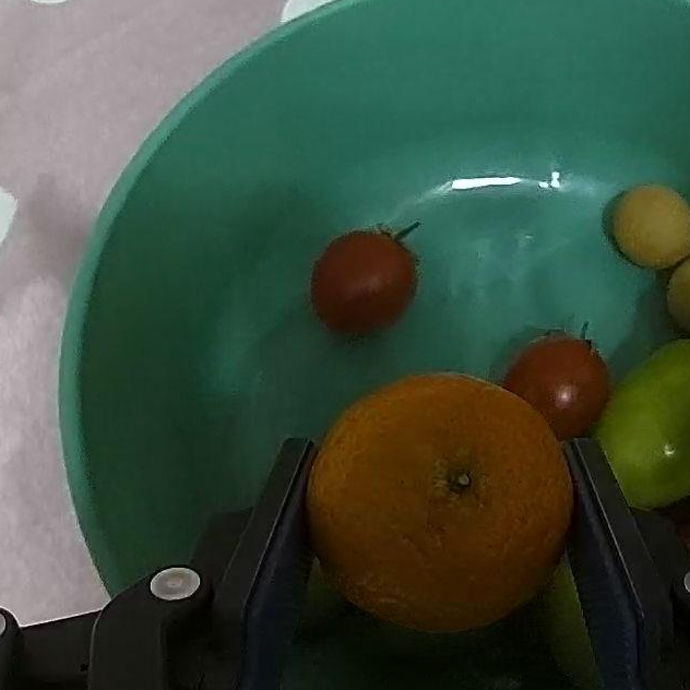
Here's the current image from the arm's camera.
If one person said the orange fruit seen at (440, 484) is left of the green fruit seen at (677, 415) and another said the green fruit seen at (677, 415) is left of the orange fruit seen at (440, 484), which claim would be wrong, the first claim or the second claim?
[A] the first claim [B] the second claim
[B] the second claim
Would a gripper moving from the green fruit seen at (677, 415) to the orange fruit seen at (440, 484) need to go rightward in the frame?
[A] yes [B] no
[B] no
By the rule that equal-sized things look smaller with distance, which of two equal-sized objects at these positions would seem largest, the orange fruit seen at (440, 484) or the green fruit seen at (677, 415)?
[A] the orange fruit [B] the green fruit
[A] the orange fruit
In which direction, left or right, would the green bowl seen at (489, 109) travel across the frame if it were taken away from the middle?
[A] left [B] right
[B] right
